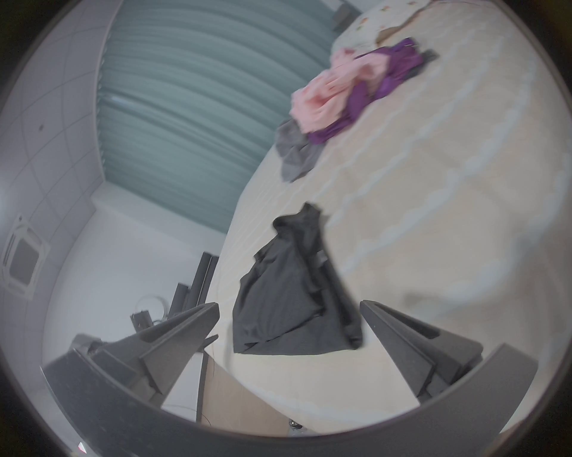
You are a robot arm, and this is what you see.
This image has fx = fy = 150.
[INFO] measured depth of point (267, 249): 0.346 m
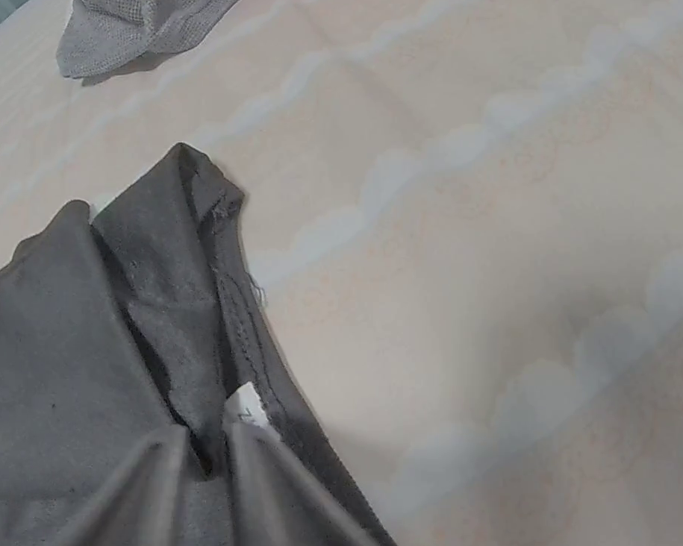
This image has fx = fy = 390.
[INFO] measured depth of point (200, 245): 0.126 m
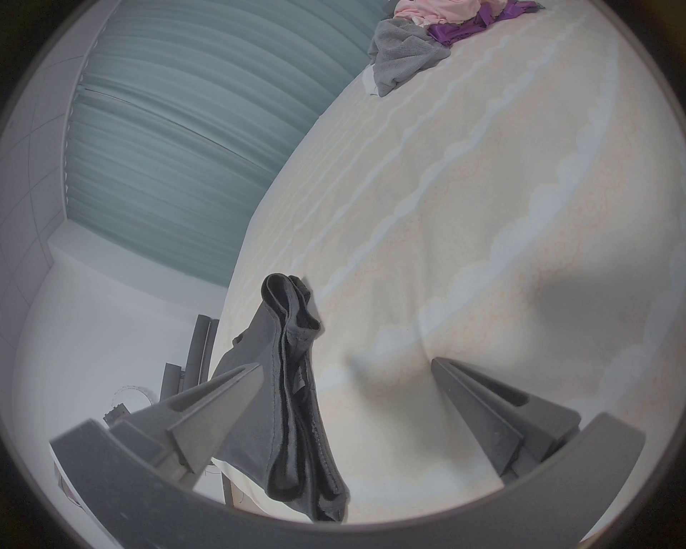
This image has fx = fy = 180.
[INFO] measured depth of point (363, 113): 0.292 m
